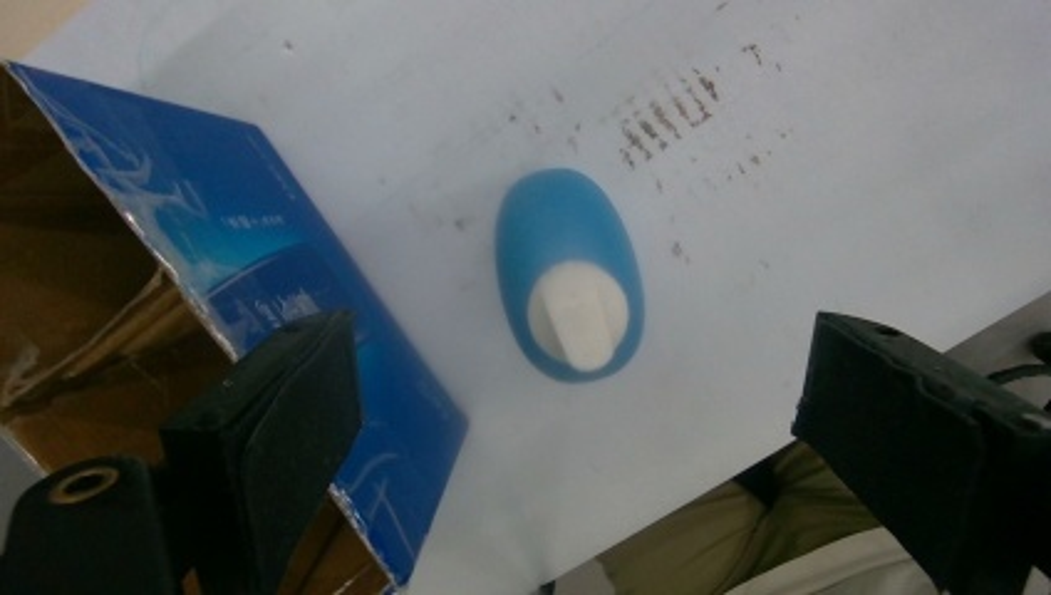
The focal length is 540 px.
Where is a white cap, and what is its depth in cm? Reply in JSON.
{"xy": [576, 311], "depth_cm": 16.8}
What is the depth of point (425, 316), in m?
0.370
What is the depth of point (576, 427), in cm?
38.3
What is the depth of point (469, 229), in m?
0.359
